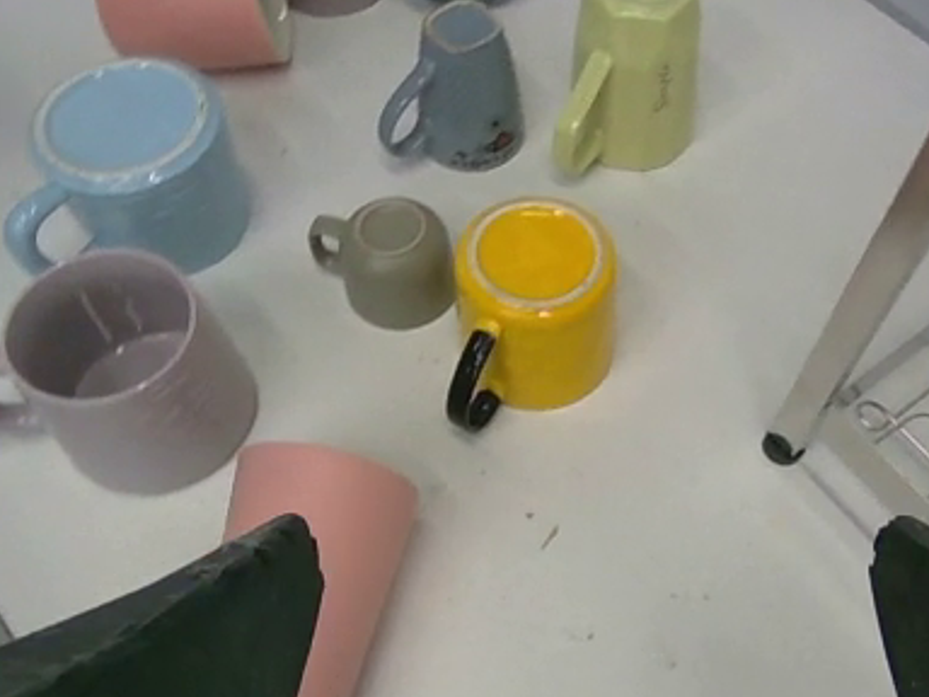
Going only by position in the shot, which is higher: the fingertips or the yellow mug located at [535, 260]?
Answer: the yellow mug located at [535, 260]
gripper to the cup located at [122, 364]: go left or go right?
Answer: left
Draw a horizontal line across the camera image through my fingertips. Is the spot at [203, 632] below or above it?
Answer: below
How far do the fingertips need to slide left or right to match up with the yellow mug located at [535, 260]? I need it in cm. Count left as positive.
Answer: 3.5
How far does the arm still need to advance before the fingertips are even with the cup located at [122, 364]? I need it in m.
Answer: 0.264
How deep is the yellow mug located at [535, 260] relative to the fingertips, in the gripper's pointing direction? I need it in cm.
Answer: 28.6
